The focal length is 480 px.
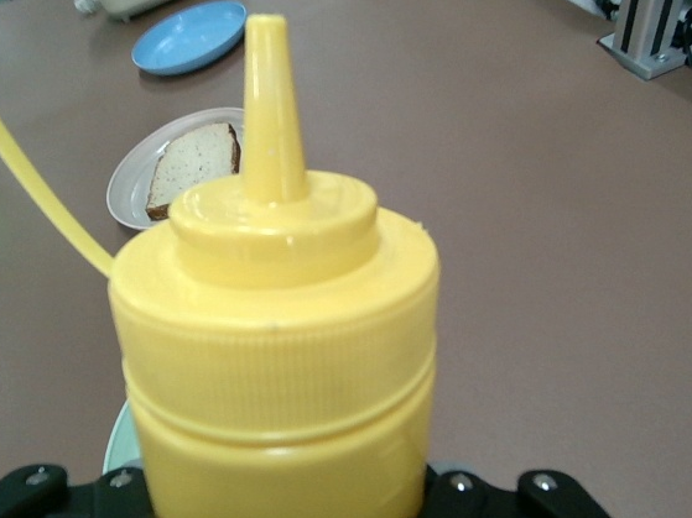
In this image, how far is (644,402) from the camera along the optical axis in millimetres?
297

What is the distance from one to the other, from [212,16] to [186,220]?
85.0 cm

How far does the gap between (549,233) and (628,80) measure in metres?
0.215

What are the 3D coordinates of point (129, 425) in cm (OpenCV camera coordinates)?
(-16.2, 12.5, 35.5)

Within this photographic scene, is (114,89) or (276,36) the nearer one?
(276,36)

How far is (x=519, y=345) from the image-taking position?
1.111 ft

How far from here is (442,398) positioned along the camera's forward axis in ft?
1.080

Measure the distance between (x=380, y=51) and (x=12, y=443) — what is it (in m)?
0.586

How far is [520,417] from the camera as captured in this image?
1.015 feet

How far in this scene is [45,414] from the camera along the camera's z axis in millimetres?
402

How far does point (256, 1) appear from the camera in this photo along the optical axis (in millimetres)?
832

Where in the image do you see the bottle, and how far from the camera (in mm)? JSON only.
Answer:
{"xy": [275, 357], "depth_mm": 67}

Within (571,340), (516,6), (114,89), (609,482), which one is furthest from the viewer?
(114,89)

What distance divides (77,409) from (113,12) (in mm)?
833

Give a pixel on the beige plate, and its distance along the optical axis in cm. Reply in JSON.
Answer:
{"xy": [126, 191], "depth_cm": 54.9}

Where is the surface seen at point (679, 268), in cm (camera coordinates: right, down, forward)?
(24.0, 0.7, 34.5)

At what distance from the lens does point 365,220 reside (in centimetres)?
8.1

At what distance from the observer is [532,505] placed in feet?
0.322

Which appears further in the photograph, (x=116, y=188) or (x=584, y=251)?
(x=116, y=188)
